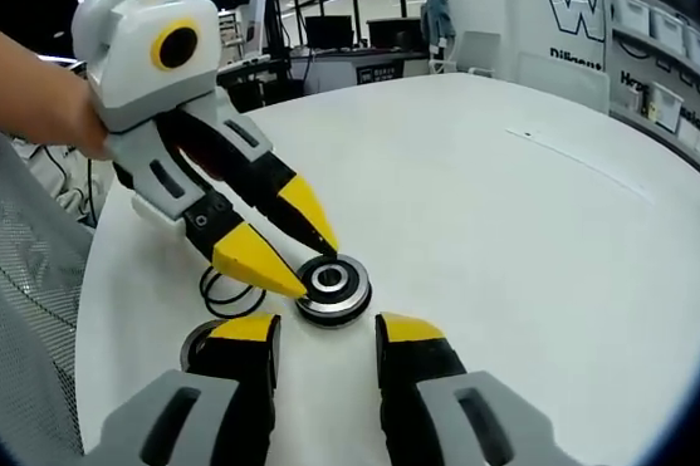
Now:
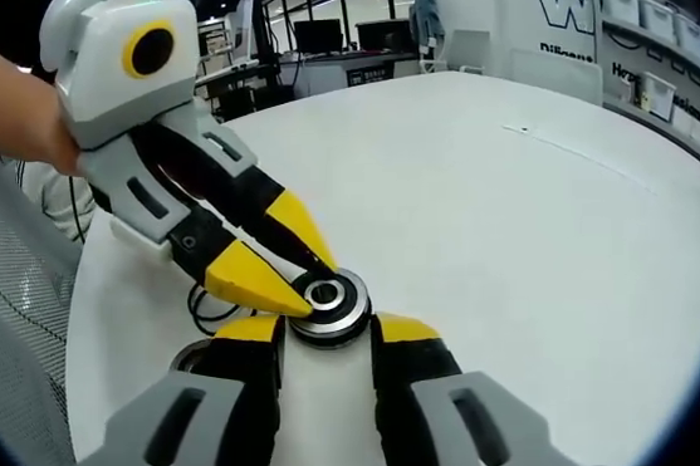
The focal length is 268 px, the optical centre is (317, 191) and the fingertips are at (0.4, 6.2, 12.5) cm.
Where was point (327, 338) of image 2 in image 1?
[330, 317]
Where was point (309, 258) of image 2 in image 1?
[315, 237]
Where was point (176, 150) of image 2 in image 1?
[198, 135]
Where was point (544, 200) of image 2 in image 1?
[542, 204]
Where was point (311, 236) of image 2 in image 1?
[318, 219]
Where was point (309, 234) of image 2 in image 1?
[317, 217]
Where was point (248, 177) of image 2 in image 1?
[263, 162]
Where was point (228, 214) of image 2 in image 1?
[243, 194]
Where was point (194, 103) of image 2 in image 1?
[215, 93]
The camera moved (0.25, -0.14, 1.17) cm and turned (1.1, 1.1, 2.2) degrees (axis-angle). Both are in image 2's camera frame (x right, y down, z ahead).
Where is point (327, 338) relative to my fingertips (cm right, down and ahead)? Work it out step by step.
In image 1: (330, 317)
Lens distortion: too large to triangulate
Depth by eye ≈ 10.9 cm
Right of the camera ≈ 0.4 cm
Down from the camera ≈ 6.7 cm
Offset = (right, down, depth) − fingertips = (0.4, 6.7, 10.9) − (0.4, 6.2, 12.5) = (0.0, 0.5, -1.6) cm
Between the fingers? yes
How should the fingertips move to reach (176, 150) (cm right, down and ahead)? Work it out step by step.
In image 1: (198, 135)
Lens distortion: too large to triangulate
Depth by eye ≈ 13.5 cm
Right of the camera ≈ -8.0 cm
Down from the camera ≈ -2.4 cm
Offset = (right, down, depth) − fingertips = (-8.0, -2.4, 13.5) − (0.4, 6.2, 12.5) = (-8.4, -8.6, 1.0) cm
Between the fingers? no
